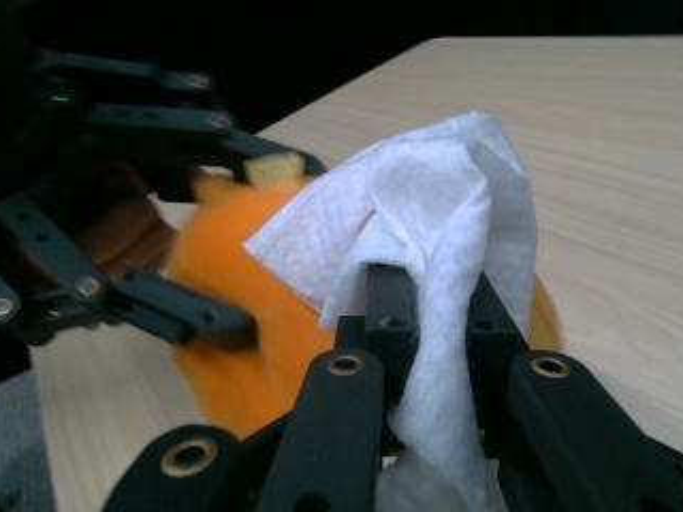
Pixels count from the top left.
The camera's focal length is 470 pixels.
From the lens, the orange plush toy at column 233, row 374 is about 4.7 in away.
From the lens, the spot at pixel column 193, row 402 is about 10.2 in away.
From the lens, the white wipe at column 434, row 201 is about 3.4 in away.
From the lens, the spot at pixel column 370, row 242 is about 3.6 in away.
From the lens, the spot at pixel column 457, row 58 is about 22.3 in away.
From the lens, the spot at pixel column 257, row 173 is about 6.2 in away.
